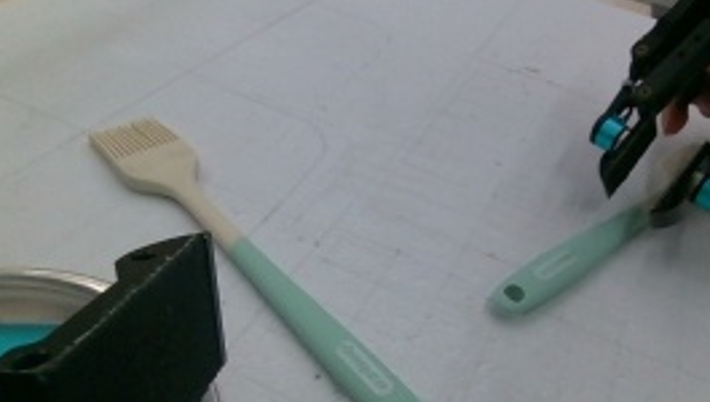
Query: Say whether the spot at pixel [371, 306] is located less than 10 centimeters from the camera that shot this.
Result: no
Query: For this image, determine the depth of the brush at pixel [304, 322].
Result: 20.5 centimeters
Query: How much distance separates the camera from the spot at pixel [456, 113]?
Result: 33.6 centimeters
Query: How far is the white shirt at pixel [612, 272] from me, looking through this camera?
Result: not found
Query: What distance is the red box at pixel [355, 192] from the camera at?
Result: not visible
